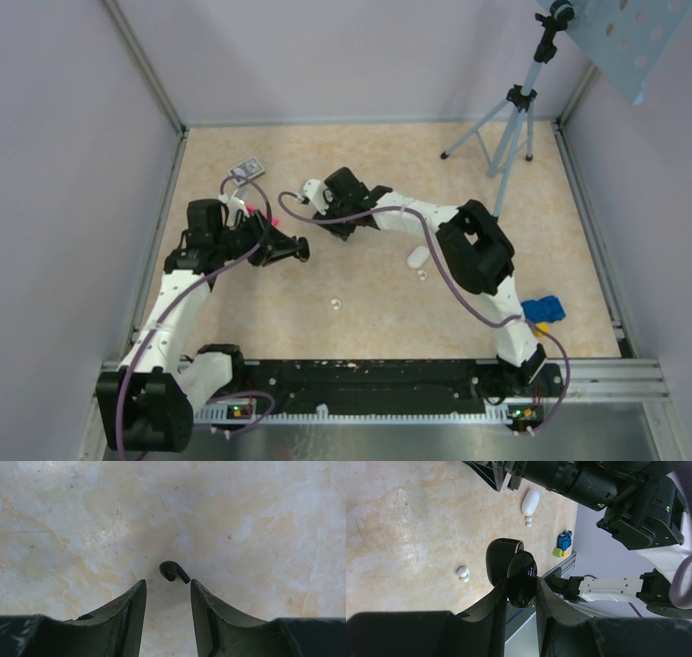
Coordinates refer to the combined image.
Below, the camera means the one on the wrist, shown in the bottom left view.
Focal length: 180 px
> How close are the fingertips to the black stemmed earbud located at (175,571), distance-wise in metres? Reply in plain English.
About 0.013 m from the black stemmed earbud located at (175,571).
